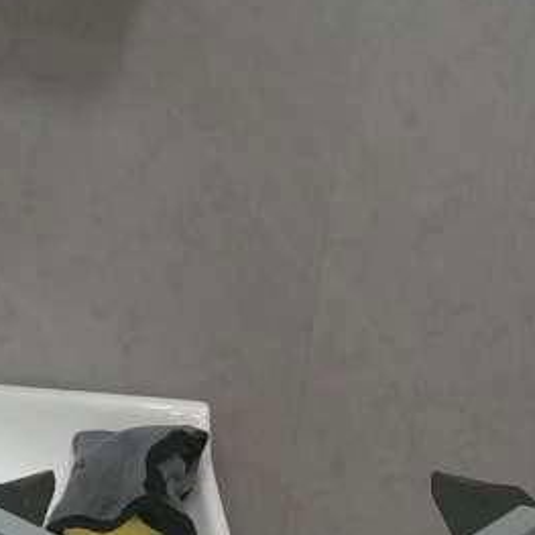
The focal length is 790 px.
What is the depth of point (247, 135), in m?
0.634
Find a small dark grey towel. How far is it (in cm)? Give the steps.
Location: (137, 470)
Opposite edges: (73, 469), (188, 492)
Span in the image = sqrt((188 - 73)**2 + (492 - 469)**2) = 117 px
Physical span ~ 8.2 cm
Distance = focal length * physical span / span in the image = 790 * 8.2 / 117 = 55.4 cm
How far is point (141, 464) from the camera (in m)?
0.530
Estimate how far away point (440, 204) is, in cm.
65.1
